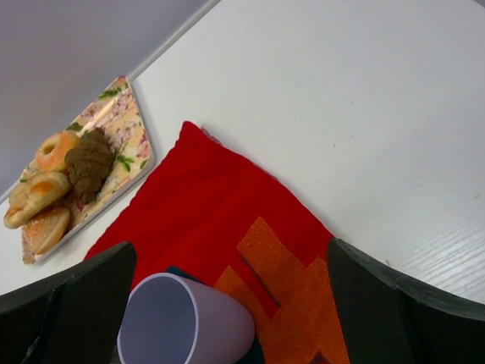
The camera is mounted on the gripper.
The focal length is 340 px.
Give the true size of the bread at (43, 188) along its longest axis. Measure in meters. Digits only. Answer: 0.107
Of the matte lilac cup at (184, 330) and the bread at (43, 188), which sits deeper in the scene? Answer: bread
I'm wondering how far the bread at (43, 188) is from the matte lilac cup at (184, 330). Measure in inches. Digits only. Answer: 12.6
